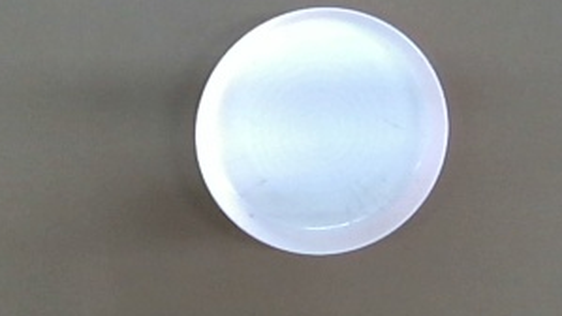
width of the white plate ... 7.3 inches.
